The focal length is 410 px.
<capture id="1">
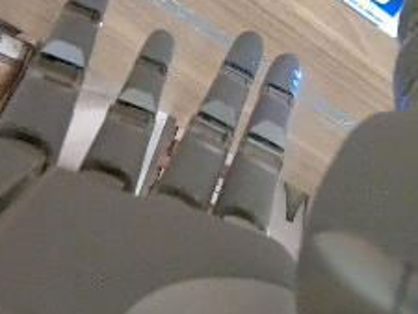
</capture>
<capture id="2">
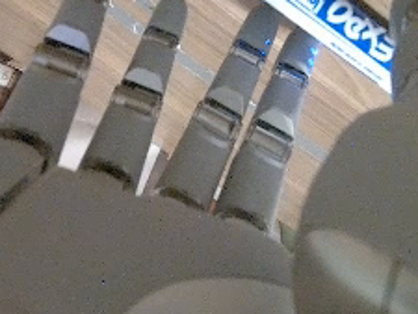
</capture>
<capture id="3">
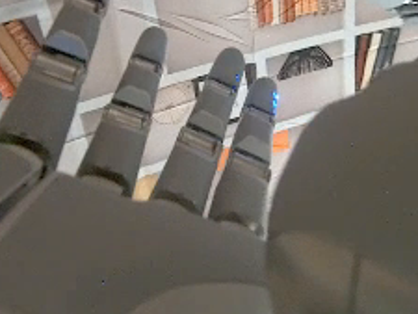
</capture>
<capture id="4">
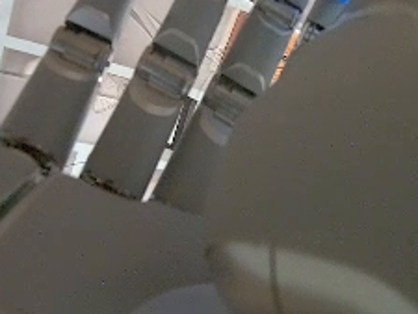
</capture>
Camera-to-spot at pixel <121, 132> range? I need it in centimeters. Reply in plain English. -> The depth of the spot at pixel <121, 132> is 10.5 cm.
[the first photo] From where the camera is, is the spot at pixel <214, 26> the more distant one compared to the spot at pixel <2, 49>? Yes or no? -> no
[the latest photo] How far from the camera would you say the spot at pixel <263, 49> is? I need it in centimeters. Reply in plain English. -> Along the camera's viewing axis, the spot at pixel <263, 49> is 11.7 cm out.
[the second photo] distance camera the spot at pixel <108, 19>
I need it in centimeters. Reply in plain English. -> The distance from the camera to the spot at pixel <108, 19> is 25.3 cm.
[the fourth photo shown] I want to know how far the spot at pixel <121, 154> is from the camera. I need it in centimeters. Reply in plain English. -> The spot at pixel <121, 154> lies at roughly 10.2 cm from the camera.
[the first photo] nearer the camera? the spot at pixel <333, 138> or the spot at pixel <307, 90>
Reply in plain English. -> Of the two, the spot at pixel <333, 138> and the spot at pixel <307, 90>, the one nearest the camera is the spot at pixel <307, 90>.
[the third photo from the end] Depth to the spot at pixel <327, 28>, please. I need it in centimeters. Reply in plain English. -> The spot at pixel <327, 28> is at a depth of 14.5 cm.
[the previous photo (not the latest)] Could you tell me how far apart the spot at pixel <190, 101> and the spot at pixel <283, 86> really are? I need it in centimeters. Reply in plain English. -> The spot at pixel <190, 101> and the spot at pixel <283, 86> are 17.5 cm apart.
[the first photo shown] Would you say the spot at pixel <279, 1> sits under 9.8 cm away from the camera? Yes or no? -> no
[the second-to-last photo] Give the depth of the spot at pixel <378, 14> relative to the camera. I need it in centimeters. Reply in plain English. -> The spot at pixel <378, 14> sits 73.8 cm from the camera.
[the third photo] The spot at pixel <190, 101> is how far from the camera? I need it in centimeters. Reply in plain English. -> The camera's distance to the spot at pixel <190, 101> comes out to 69.3 cm.
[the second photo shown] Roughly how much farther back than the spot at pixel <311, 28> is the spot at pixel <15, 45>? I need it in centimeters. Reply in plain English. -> From the viewpoint, the spot at pixel <15, 45> is farther than the spot at pixel <311, 28> by approximately 25.2 cm.
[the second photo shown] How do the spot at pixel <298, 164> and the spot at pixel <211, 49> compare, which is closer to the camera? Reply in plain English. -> In the comparison between the spot at pixel <298, 164> and the spot at pixel <211, 49>, the closer to the camera is the spot at pixel <211, 49>.
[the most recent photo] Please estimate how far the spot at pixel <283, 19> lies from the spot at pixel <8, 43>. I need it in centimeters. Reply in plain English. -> The 3D distance between the spot at pixel <283, 19> and the spot at pixel <8, 43> comes to 55.0 cm.
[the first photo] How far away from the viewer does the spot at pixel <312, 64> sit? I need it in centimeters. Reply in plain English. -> The camera depth at the spot at pixel <312, 64> is 26.1 cm.
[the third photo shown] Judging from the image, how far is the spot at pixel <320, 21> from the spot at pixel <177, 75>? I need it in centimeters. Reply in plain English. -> From the spot at pixel <320, 21> to the spot at pixel <177, 75> it is 27.0 cm.
